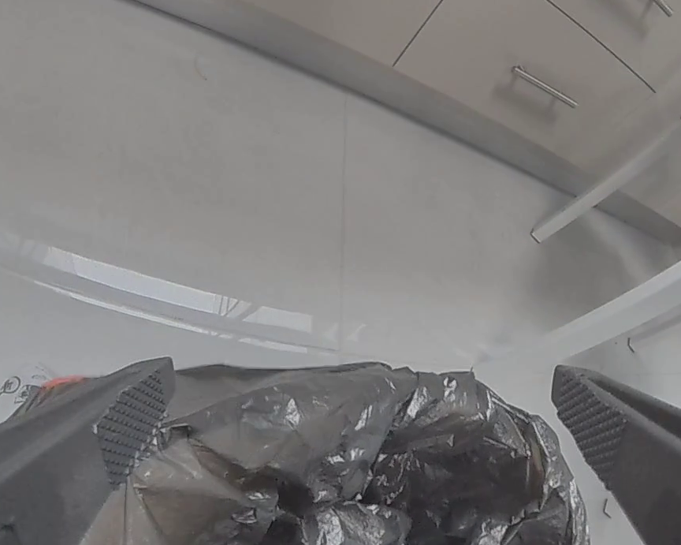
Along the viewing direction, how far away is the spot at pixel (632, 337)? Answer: About 30.7 inches.
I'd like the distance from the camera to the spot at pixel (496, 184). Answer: Somewhere near 30.5 inches.
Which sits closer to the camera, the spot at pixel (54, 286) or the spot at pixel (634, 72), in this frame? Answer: The spot at pixel (54, 286).
